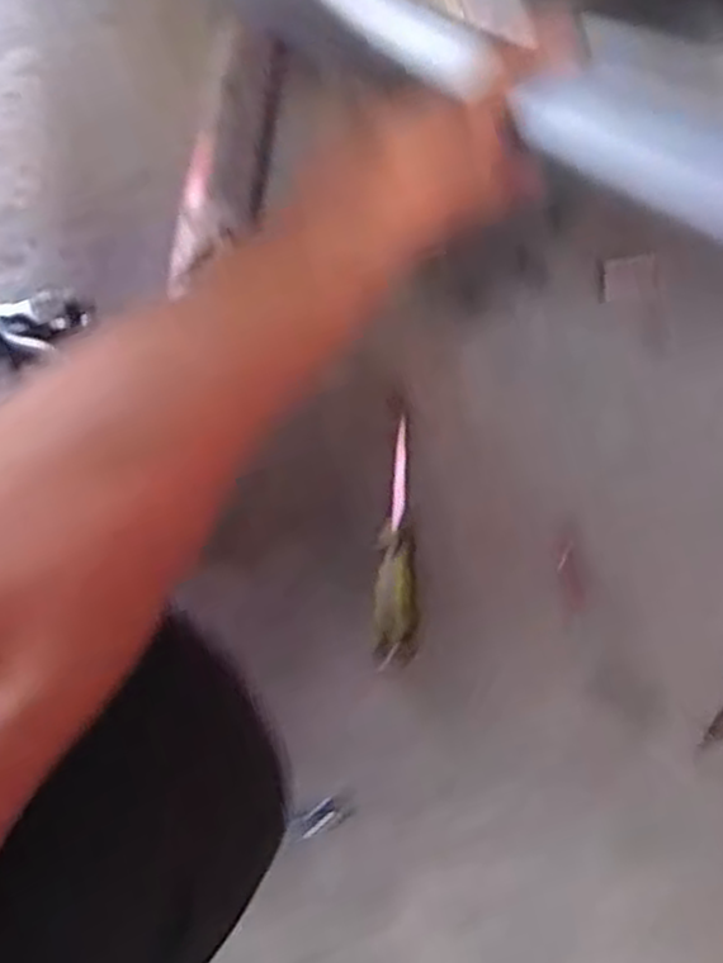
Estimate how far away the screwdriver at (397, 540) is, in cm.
71.6
